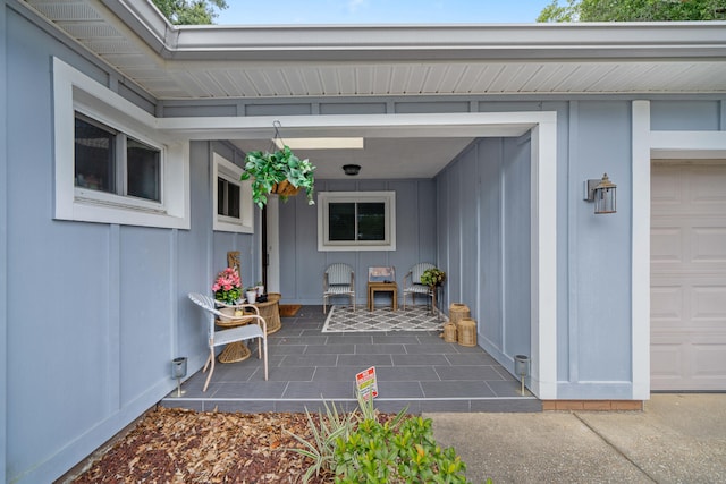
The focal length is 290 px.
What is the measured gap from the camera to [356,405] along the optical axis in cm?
212

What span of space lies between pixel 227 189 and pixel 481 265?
297 cm

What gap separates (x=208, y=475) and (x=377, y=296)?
3.85m

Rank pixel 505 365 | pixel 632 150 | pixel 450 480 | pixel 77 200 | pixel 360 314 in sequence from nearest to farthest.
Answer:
1. pixel 450 480
2. pixel 77 200
3. pixel 632 150
4. pixel 505 365
5. pixel 360 314

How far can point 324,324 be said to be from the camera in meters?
4.00

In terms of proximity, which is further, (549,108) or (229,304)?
(229,304)

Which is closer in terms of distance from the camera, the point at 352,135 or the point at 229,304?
the point at 352,135

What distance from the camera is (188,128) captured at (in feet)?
7.20

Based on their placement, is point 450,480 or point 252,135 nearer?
point 450,480

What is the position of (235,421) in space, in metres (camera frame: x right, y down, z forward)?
(-0.88, 1.24, 2.02)

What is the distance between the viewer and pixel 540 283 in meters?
2.11

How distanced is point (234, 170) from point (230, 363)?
2.07 meters

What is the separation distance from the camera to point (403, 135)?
7.70 feet

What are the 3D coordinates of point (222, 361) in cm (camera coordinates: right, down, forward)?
(-133, 113, 277)

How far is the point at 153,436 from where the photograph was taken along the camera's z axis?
186 centimetres

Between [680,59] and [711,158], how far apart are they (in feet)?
3.58

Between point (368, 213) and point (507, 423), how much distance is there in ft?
13.0

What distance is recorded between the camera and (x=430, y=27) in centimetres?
164

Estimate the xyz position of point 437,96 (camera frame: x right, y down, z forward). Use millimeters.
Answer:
(549, -1073, 2156)

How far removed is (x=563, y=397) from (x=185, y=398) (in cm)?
276

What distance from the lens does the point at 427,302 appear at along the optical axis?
5188mm

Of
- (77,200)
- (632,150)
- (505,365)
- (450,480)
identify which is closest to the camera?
(450,480)

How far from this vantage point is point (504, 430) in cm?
195
